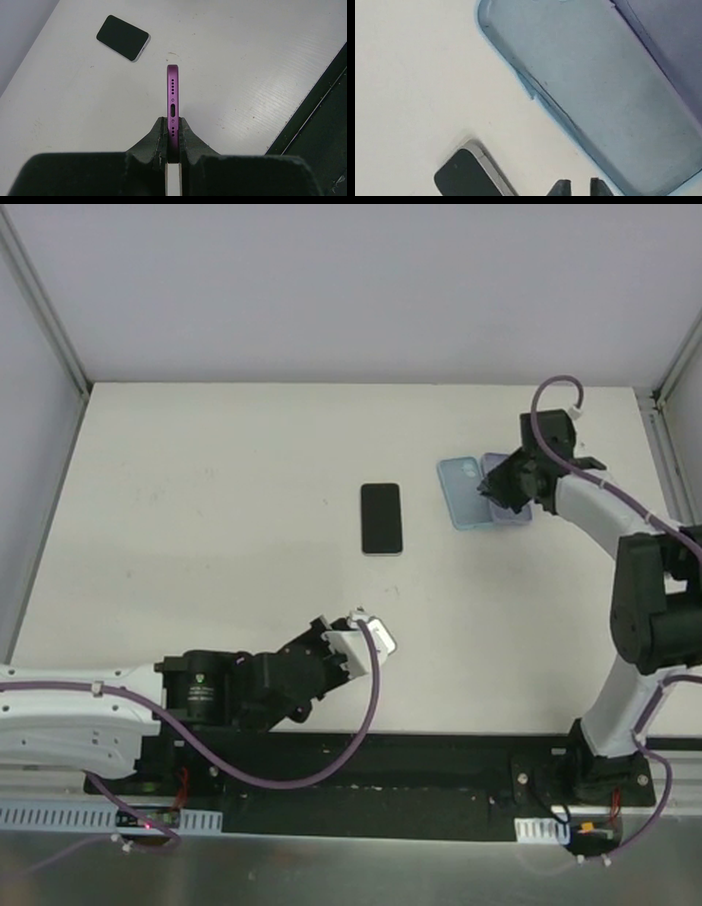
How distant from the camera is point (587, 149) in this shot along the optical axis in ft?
0.74

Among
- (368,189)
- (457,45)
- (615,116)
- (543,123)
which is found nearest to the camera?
(615,116)

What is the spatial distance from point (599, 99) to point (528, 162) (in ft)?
0.27

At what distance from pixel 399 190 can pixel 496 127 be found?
0.17 metres

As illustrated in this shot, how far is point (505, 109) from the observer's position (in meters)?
0.27

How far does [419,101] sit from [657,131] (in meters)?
0.20

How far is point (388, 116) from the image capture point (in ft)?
1.22

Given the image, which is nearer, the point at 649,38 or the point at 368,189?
the point at 649,38

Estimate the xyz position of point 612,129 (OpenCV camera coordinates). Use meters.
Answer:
(0.045, 0.016, 0.212)

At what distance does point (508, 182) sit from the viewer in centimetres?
29.1

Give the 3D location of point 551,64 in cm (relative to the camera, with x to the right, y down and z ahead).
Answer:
(1.3, -1.8, 22.6)

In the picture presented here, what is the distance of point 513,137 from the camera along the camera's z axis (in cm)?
27.3

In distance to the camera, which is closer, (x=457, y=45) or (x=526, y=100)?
(x=526, y=100)

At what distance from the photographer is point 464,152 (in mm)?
297

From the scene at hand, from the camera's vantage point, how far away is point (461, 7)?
0.27 m

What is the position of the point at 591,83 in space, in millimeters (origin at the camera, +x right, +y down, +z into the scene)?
(33, -7, 212)

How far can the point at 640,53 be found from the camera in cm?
17.8

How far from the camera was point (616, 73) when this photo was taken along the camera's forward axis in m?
0.20

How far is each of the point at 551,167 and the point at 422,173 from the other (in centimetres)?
15.3

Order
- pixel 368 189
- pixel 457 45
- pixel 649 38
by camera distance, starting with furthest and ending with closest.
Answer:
pixel 368 189, pixel 457 45, pixel 649 38

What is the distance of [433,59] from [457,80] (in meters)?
0.03

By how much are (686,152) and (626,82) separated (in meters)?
0.04
